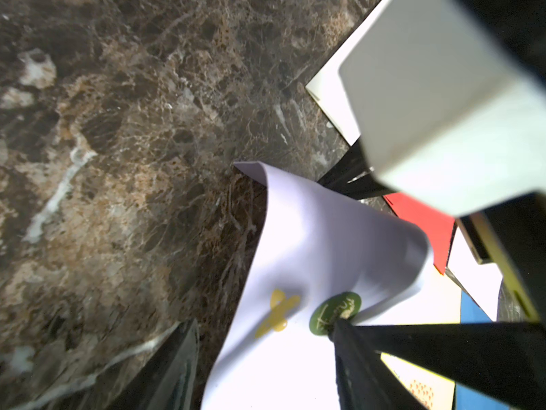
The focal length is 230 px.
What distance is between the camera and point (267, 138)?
0.15 meters

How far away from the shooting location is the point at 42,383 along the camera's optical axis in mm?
83

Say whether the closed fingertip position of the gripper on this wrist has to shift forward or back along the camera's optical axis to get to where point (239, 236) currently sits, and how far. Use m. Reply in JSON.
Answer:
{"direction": "forward", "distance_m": 0.036}

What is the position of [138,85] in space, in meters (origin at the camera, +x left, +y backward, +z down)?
(0.070, -0.113, -0.058)

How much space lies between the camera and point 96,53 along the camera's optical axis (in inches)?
4.13

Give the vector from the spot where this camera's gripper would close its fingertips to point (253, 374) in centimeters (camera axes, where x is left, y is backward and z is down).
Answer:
(0.5, -2.6, 3.5)

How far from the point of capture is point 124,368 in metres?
0.10

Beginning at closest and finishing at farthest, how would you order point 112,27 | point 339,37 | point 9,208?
1. point 9,208
2. point 112,27
3. point 339,37

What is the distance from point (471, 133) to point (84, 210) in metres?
0.13

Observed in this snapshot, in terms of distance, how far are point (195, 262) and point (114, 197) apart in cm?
4.8

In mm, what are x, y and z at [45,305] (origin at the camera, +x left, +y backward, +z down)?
(89, -86, 37)

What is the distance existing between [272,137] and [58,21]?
0.12 metres

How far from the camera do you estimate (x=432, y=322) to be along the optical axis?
0.22 m

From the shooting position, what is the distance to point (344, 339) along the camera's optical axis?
0.08m

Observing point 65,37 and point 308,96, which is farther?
point 308,96

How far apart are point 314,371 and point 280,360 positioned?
28mm

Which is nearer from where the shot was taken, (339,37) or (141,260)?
(141,260)

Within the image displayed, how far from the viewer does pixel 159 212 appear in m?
0.11

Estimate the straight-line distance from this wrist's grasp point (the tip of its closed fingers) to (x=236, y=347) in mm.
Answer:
32

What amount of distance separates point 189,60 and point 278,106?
0.06 meters

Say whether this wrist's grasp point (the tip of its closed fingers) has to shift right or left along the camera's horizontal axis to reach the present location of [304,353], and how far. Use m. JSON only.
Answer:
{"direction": "right", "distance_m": 0.024}

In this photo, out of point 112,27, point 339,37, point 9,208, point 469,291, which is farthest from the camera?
point 469,291

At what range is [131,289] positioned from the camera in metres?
0.10

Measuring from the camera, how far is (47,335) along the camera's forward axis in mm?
85

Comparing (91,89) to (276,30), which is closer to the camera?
(91,89)

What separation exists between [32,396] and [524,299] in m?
0.16

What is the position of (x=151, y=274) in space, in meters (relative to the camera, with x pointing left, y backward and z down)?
(0.058, -0.106, 0.030)
